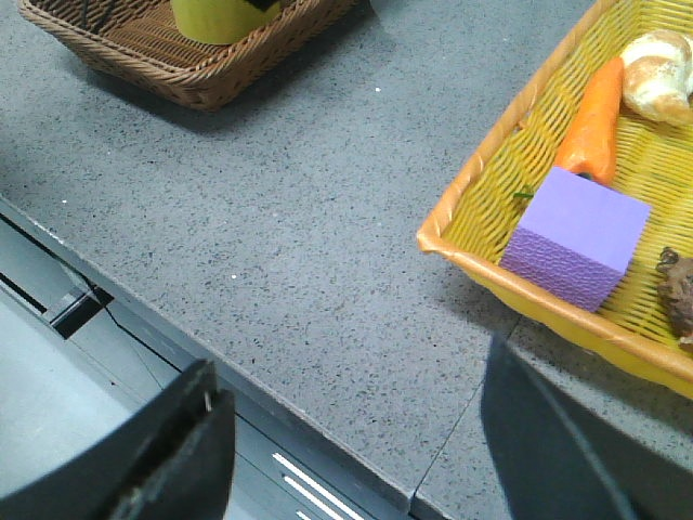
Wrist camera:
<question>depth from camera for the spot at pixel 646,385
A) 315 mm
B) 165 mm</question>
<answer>A)</answer>
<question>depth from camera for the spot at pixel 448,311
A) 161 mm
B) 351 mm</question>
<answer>B)</answer>
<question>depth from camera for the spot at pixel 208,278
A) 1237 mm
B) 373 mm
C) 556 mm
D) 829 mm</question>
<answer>B)</answer>
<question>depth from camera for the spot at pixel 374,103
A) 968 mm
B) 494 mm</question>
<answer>B)</answer>
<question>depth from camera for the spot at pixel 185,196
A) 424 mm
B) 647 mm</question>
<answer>A)</answer>
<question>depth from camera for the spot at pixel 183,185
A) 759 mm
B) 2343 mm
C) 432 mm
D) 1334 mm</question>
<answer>C)</answer>
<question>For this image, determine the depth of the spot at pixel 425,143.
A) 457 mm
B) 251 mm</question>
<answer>A)</answer>
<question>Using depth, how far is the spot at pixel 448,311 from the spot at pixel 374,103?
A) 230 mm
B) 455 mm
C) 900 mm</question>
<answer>A)</answer>
